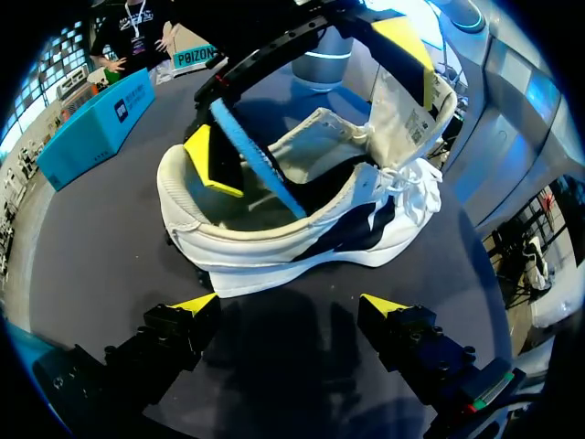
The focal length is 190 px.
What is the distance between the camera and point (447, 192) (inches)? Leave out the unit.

10.2

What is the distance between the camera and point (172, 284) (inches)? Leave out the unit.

6.4

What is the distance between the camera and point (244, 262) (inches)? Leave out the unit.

4.6

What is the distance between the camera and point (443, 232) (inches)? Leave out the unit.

8.4

